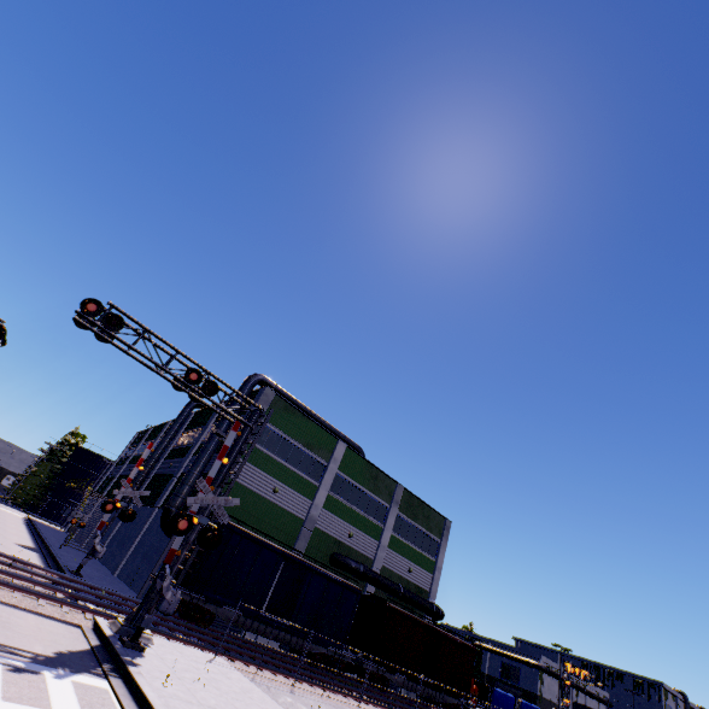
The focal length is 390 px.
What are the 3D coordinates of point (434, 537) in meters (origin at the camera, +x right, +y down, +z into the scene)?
(8.02, 18.63, 37.83)

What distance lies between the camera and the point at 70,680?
8.23m

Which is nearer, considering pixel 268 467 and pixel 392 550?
pixel 268 467

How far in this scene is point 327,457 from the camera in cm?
3183

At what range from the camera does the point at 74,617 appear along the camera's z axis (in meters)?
12.6

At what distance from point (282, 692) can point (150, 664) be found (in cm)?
691

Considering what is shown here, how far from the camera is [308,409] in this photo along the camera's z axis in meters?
32.6

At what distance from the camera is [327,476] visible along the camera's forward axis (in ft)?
102

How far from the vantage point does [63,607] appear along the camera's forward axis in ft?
41.8

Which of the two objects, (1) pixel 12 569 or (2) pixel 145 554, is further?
(2) pixel 145 554

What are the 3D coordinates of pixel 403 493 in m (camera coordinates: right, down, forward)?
(4.68, 13.71, 36.45)

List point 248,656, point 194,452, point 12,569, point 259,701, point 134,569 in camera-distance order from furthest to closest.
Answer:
point 194,452 → point 134,569 → point 248,656 → point 12,569 → point 259,701

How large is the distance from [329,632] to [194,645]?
410 inches

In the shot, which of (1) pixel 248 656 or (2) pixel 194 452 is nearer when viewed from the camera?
(1) pixel 248 656

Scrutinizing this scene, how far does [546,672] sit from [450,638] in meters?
56.7

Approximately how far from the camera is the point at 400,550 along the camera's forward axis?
3455cm

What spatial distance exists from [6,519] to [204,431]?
76.2 ft

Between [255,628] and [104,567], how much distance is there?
16884mm

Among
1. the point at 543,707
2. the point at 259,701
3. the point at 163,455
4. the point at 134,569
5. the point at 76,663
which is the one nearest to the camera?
the point at 76,663

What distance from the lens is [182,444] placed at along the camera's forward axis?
3732cm

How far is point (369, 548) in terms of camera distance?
32.4 meters

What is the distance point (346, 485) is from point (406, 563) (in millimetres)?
9919

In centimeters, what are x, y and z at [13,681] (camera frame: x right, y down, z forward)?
(-645, 627, 717)
